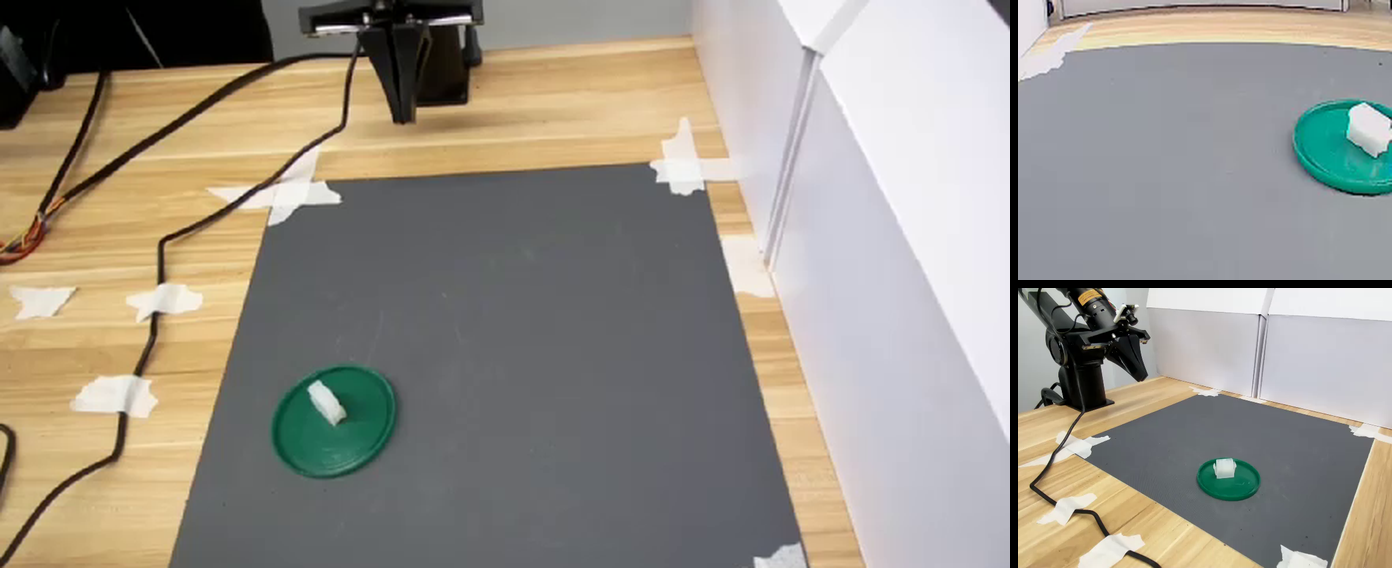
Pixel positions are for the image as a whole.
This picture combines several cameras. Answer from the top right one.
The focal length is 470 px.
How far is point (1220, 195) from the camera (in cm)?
26.0
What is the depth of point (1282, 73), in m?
0.355
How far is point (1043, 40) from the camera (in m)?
0.431
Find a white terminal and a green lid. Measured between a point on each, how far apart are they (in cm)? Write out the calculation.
White terminal: at (1368, 129), depth ≈ 27.5 cm
Green lid: at (1331, 156), depth ≈ 28.0 cm
Difference across the image ≈ 2.8 cm
Depth difference = 28.0 - 27.5 = 0.5 cm
Straight-line distance = sqrt(difference across the image^2 + depth difference^2) = sqrt(2.8^2 + 0.5^2) = 2.8 cm
